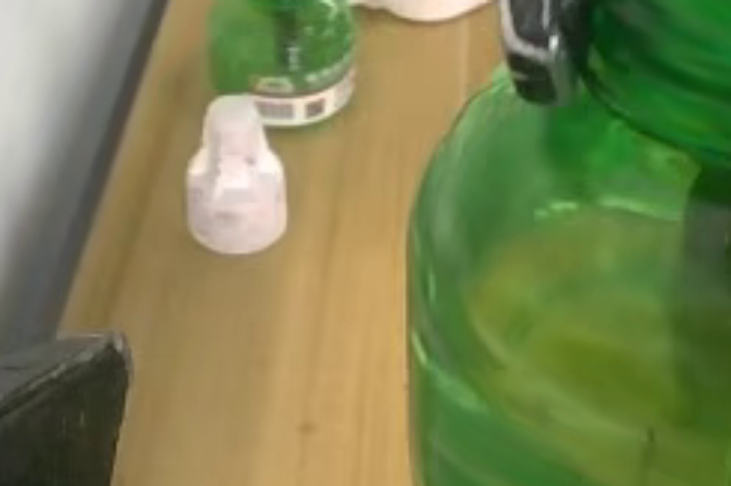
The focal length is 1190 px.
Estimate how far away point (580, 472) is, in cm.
8.2
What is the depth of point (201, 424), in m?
0.292
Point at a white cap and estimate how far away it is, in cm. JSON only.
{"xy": [237, 177], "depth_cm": 31.4}
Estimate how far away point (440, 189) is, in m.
0.087
